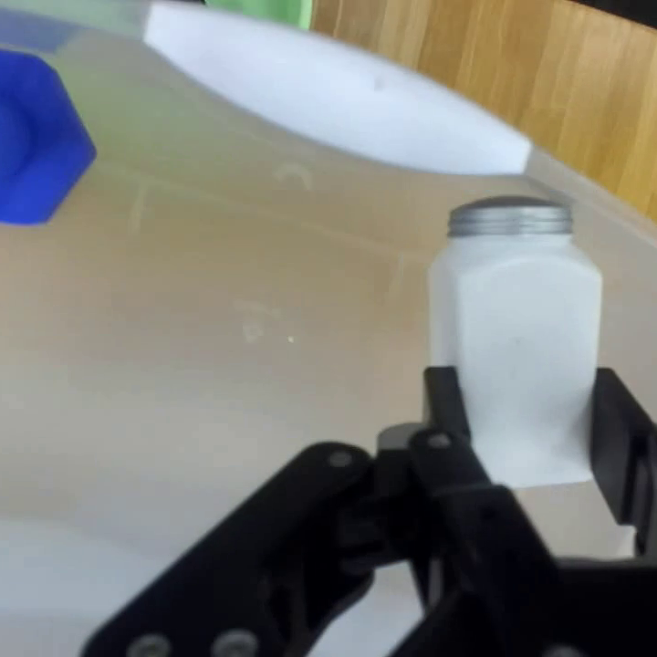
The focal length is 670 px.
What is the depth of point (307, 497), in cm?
10.8
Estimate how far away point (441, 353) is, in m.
0.16
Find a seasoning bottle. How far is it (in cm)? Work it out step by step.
Pixel: (526, 348)
Opposite edges: (429, 343), (599, 343)
Size in the image = 599 − 429 = 170 px
Physical size ≈ 4.0 cm
Distance = focal length × physical size ÷ size in the image = 670 × 4.0 ÷ 170 = 15.8 cm
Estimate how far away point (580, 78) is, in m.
0.46
